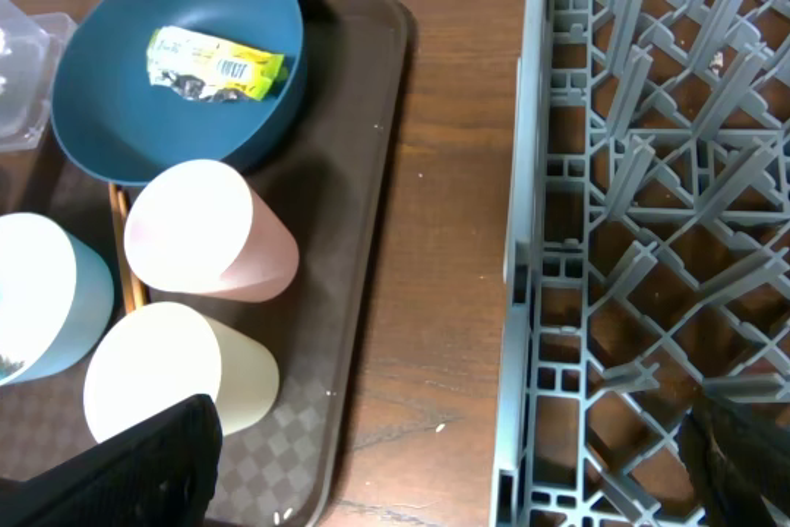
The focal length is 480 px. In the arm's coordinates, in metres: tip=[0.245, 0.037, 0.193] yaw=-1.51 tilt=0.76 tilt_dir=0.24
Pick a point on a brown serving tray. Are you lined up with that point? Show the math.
Brown serving tray: pixel (319, 180)
Going straight down, the gripper lands at: (500, 425)
Offset right in the image ≈ -0.128 m
Offset up in the image ≈ 0.169 m
Image right, in the arm's axes = (cos(yaw), sin(yaw)) = (cos(-1.51), sin(-1.51)) = (0.061, -0.998)
Image up, in the arm's axes = (-sin(yaw), cos(yaw)) = (0.998, 0.061)
Move = offset right × image right + offset up × image up = -0.128 × (0.061, -0.998) + 0.169 × (0.998, 0.061) = (0.161, 0.138) m
New position = tip + move = (0.245, 0.037) + (0.161, 0.138) = (0.406, 0.175) m
Distance to move = √(0.161² + 0.138²) = 0.212 m
Lined up (within 0.02 m)? 0.212 ≥ 0.02, so no
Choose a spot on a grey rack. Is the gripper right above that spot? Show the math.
Grey rack: pixel (761, 166)
Going straight down, the gripper lands at: (500, 425)
Offset right in the image ≈ 0.130 m
Offset up in the image ≈ 0.117 m
Image right, in the arm's axes = (cos(yaw), sin(yaw)) = (cos(-1.51), sin(-1.51)) = (0.061, -0.998)
Image up, in the arm's axes = (-sin(yaw), cos(yaw)) = (0.998, 0.061)
Move = offset right × image right + offset up × image up = 0.130 × (0.061, -0.998) + 0.117 × (0.998, 0.061) = (0.125, -0.123) m
New position = tip + move = (0.245, 0.037) + (0.125, -0.123) = (0.370, -0.086) m
Distance to move = √(0.125² + (-0.123)²) = 0.175 m
Lined up (within 0.02 m)? 0.175 ≥ 0.02, so no
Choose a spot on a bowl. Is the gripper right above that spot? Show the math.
Bowl: pixel (130, 129)
Going straight down, the gripper lands at: (500, 425)
Offset right in the image ≈ -0.290 m
Offset up in the image ≈ 0.221 m
Image right, in the arm's axes = (cos(yaw), sin(yaw)) = (cos(-1.51), sin(-1.51)) = (0.061, -0.998)
Image up, in the arm's axes = (-sin(yaw), cos(yaw)) = (0.998, 0.061)
Move = offset right × image right + offset up × image up = -0.290 × (0.061, -0.998) + 0.221 × (0.998, 0.061) = (0.203, 0.303) m
New position = tip + move = (0.245, 0.037) + (0.203, 0.303) = (0.448, 0.340) m
Distance to move = √(0.203² + 0.303²) = 0.365 m
Lined up (within 0.02 m)? 0.365 ≥ 0.02, so no
